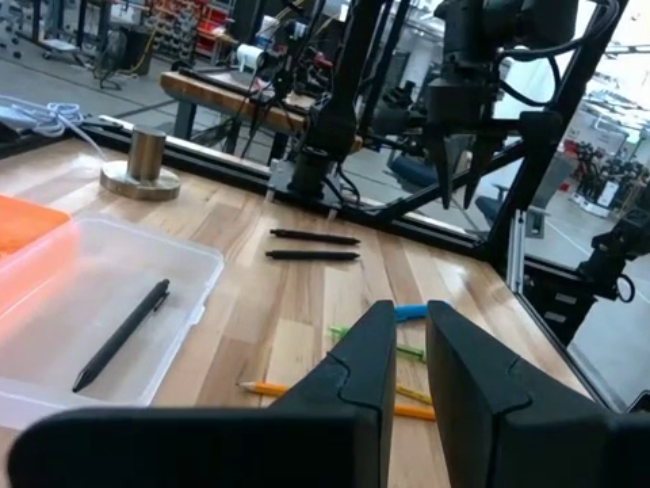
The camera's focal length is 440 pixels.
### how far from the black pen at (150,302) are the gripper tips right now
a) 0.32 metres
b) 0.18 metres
a

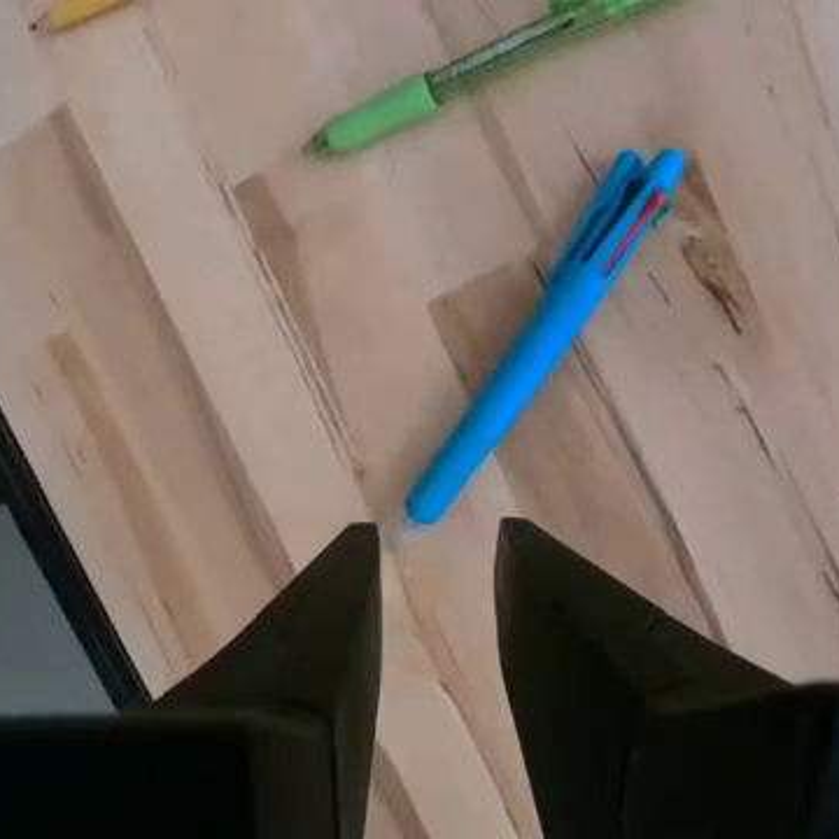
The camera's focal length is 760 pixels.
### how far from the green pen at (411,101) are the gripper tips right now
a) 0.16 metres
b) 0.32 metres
a

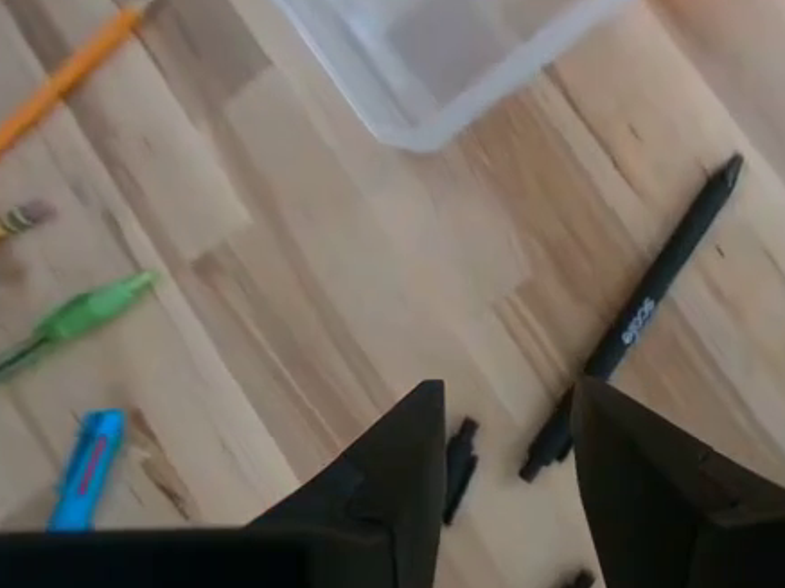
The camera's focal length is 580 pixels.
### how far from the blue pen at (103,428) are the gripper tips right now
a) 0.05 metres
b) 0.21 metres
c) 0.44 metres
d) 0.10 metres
b

